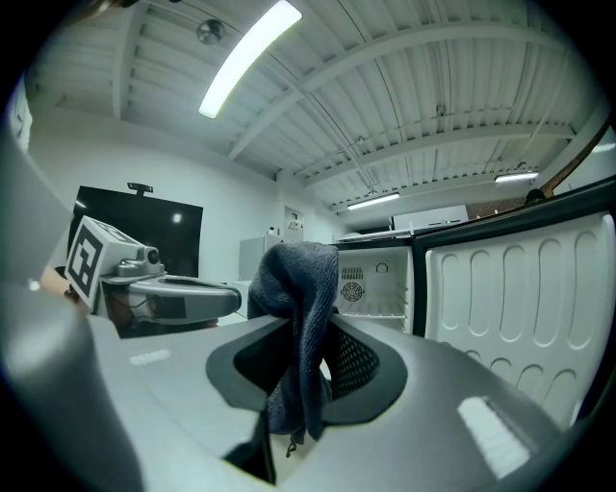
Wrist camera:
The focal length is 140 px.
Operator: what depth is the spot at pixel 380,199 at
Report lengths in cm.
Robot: 296.5
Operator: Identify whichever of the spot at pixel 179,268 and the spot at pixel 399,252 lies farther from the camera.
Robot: spot at pixel 179,268
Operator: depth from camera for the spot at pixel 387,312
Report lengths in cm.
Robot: 39.3
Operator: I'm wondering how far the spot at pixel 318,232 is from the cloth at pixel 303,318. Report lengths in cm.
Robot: 327.4
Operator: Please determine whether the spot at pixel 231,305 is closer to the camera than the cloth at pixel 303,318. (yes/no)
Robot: No
